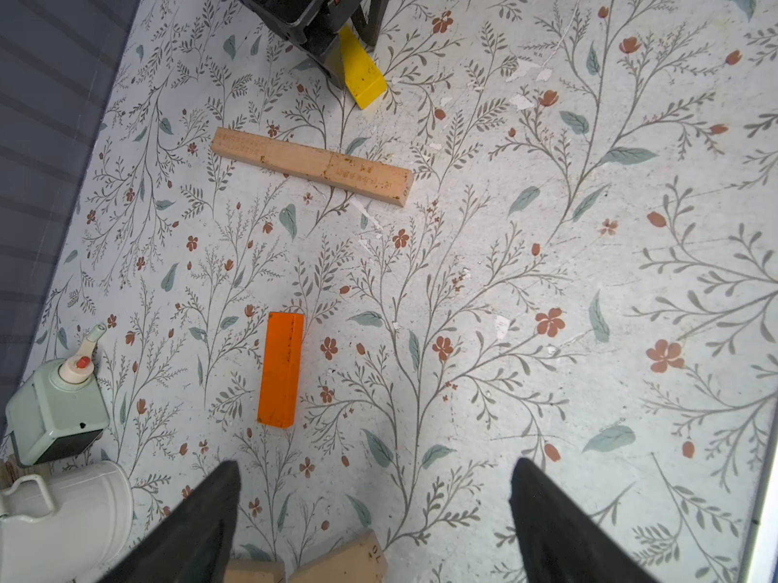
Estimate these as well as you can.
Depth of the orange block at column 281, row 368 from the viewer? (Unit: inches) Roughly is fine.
11 in.
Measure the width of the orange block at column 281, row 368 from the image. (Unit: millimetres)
32 mm.
